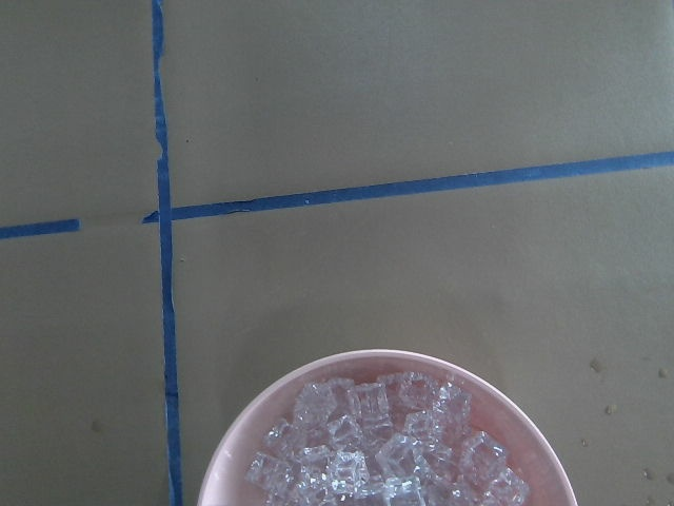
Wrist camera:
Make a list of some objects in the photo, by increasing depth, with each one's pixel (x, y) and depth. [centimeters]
1. pink bowl: [532, 456], 26.8 cm
2. clear plastic cube: [452, 405], 30.5 cm
3. clear plastic cube: [348, 471], 30.5 cm
4. clear plastic cube: [400, 456], 30.7 cm
5. clear plastic cube: [482, 458], 30.8 cm
6. clear plastic cube: [345, 433], 31.2 cm
7. clear plastic cube: [316, 402], 31.2 cm
8. clear plastic cube: [368, 402], 31.2 cm
9. clear plastic cube: [275, 475], 31.5 cm
10. clear plastic cube: [284, 439], 31.7 cm

